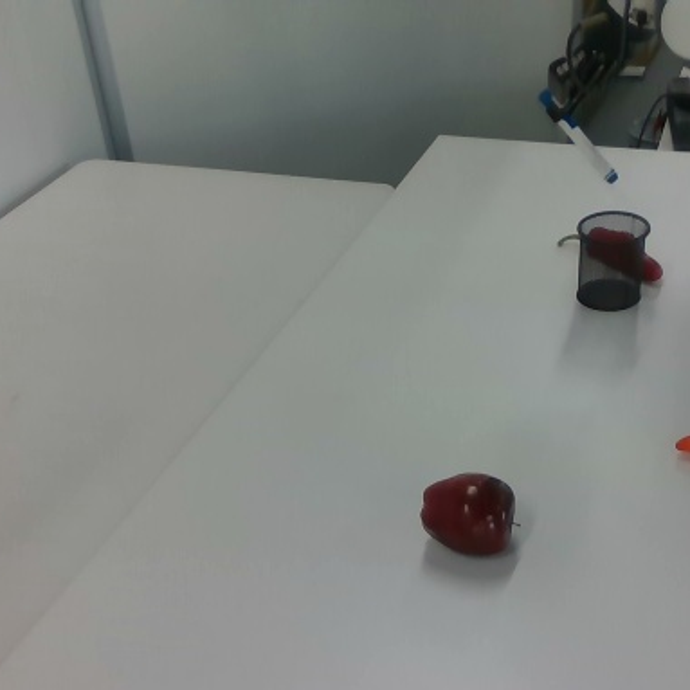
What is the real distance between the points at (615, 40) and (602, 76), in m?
0.084
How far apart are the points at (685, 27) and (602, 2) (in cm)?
18.4
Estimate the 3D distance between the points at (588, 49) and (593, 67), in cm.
3.2
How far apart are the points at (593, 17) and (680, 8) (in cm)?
19.3
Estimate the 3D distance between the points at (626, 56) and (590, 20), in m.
0.056
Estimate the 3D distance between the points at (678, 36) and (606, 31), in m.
0.171
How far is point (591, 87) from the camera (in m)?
1.297
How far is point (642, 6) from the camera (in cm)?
114.1
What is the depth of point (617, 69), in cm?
129.4
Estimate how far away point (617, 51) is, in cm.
120.2
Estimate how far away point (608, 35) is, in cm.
119.0
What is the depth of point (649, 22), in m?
1.158
